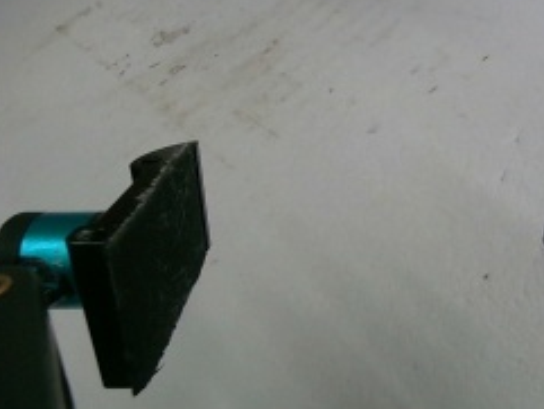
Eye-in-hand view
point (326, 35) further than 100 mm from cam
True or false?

true

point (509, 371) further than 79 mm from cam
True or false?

true

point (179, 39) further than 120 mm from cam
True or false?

true

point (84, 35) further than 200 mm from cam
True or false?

true

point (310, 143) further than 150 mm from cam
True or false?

true

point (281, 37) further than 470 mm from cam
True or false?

false

